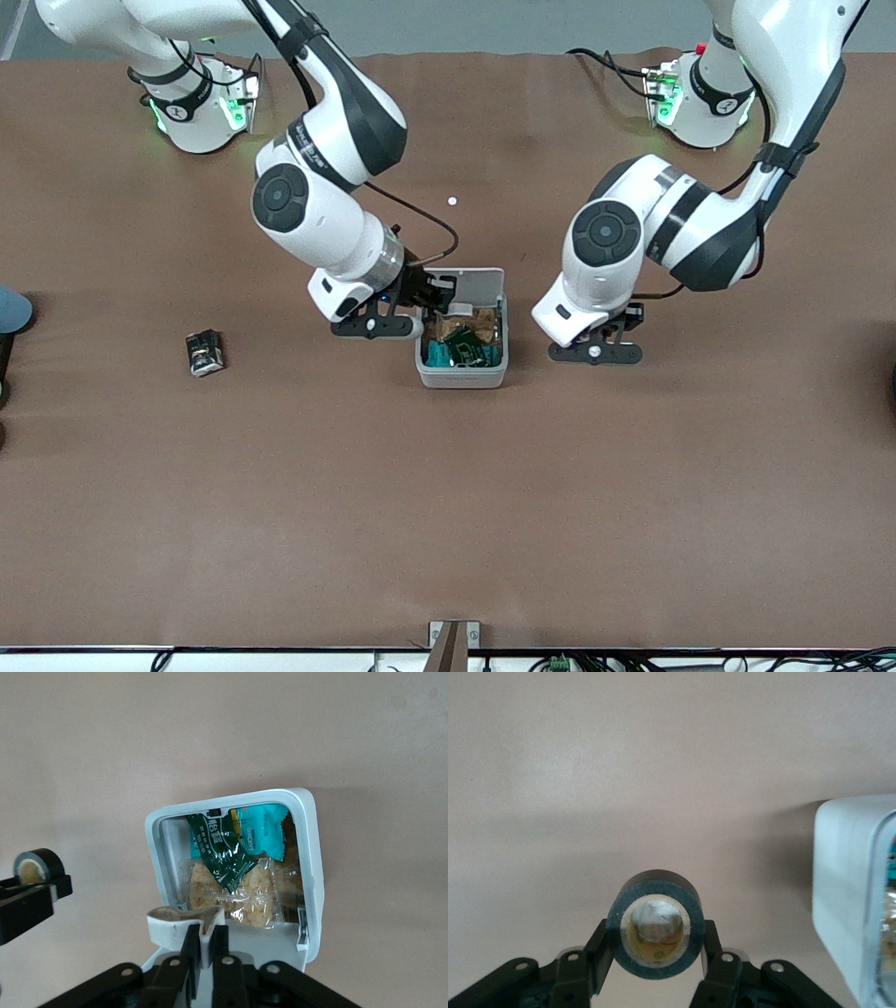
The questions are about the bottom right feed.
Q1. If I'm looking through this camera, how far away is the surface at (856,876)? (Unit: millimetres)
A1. The camera is 178mm from the surface at (856,876).

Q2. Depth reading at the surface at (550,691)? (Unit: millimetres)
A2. Maybe 279mm.

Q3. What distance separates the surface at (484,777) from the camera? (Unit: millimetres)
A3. The camera is 314mm from the surface at (484,777).

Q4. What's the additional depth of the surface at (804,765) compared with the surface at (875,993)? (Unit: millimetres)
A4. 85mm farther.

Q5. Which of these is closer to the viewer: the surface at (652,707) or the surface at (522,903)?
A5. Closer: the surface at (652,707)

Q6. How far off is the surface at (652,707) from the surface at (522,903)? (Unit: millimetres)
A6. Close to 285mm.

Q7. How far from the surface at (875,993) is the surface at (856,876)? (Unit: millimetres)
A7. My estimate is 74mm.

